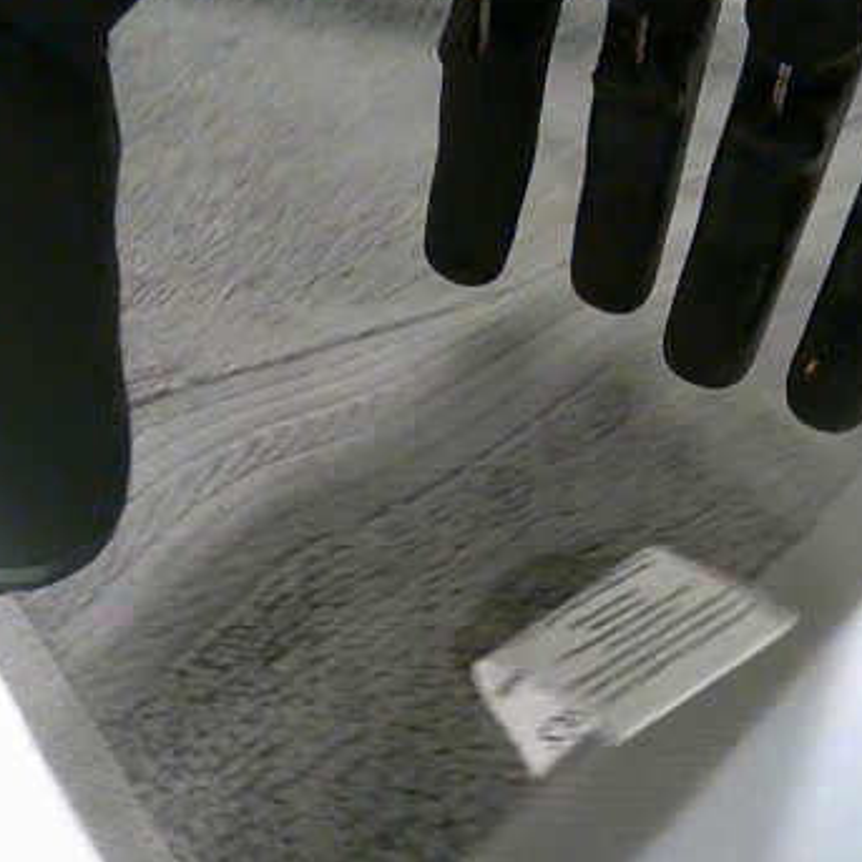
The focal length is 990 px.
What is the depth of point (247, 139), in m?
0.26
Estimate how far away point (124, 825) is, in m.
0.14
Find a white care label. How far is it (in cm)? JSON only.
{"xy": [659, 629], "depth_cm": 18.2}
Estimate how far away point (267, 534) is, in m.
0.18
